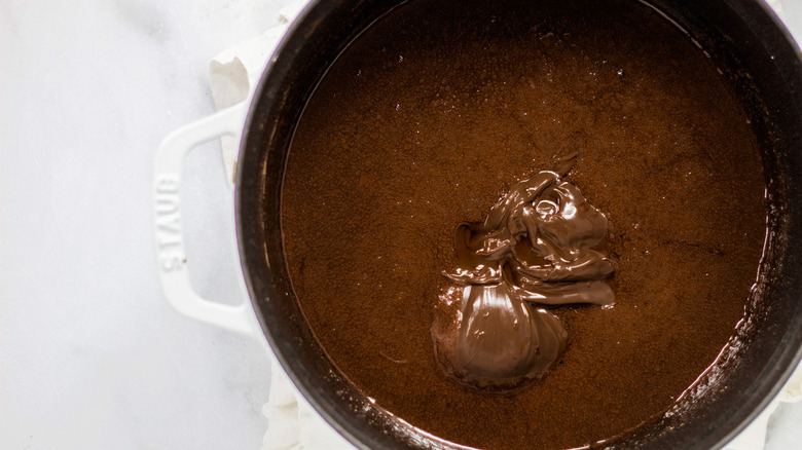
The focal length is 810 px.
* **gripper opening for the nutella swirl (cm):** 7.3
* **viewer distance to the white ceramic pot handle (cm):** 36.3
* **the nutella swirl estimated length (cm):** 10.8
* **estimated 3D distance, the white ceramic pot handle at pixel [174, 228] to the nutella swirl at pixel [518, 278] (cm):** 15.6
* **the nutella swirl depth from viewpoint (cm):** 35.9
